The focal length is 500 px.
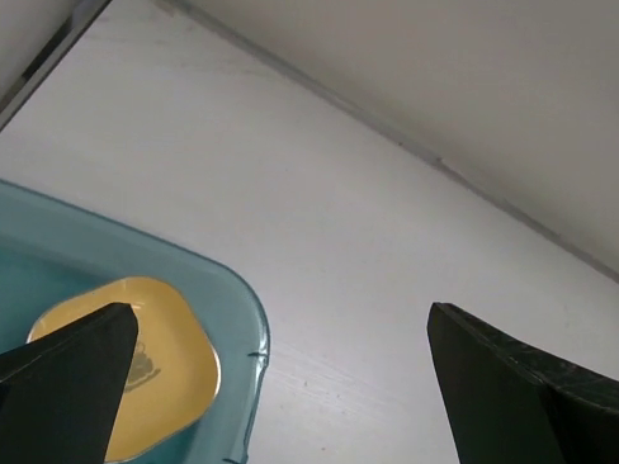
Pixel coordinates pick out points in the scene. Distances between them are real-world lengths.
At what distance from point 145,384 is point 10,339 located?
0.137 meters

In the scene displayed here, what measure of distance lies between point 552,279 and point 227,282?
0.610 meters

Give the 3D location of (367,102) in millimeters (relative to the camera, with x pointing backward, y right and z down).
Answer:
(-793, 90, -204)

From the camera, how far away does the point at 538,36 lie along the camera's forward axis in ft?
2.095

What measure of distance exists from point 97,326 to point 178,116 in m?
0.556

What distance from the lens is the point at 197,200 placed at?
599mm

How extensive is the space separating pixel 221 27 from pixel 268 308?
1.410 feet

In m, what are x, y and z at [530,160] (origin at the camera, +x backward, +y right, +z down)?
(-0.799, 0.351, -0.113)

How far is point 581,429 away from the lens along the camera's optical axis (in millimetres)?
70

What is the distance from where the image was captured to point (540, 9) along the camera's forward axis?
611 millimetres

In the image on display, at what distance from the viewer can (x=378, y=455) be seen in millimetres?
565

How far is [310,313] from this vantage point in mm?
603

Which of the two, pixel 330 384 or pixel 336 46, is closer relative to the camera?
pixel 330 384

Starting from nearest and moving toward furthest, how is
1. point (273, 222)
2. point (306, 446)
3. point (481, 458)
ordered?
point (481, 458)
point (306, 446)
point (273, 222)

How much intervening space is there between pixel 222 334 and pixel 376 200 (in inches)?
13.56

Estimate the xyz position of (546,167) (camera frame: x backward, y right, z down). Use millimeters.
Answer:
(-802, 377, -102)

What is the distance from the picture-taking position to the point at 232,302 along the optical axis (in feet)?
1.588

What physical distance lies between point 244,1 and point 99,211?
0.373m

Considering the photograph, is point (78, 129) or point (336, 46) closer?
point (78, 129)

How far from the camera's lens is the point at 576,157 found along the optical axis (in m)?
0.770

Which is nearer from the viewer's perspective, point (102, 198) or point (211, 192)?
point (102, 198)

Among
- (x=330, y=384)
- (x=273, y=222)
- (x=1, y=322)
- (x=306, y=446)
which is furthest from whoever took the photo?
(x=273, y=222)

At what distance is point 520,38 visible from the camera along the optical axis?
648 millimetres
